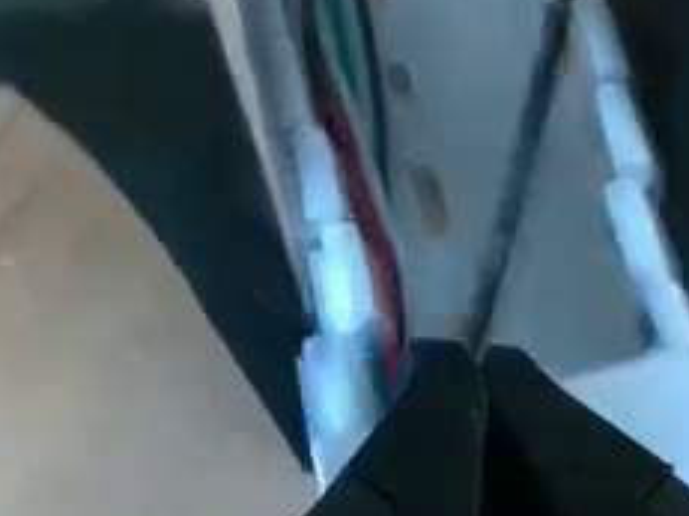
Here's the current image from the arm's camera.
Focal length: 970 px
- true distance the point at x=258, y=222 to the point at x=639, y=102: 0.057 metres.
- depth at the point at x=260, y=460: 0.150 metres.
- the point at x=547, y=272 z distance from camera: 0.129 metres.
